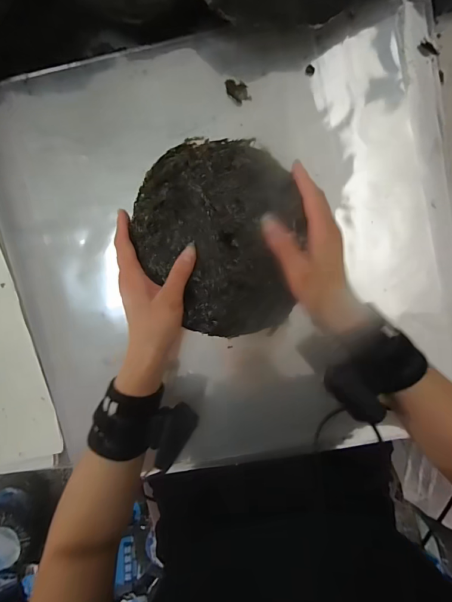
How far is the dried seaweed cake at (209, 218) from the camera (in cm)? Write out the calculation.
Edges: (220, 139), (220, 337)
Real size ≈ 21.7 cm
Size in pixels = 337 - 139 = 198 px
Focal length ≈ 340 px
Distance = focal length × real size / size in pixels = 340 × 21.7 / 198 = 37.3 cm
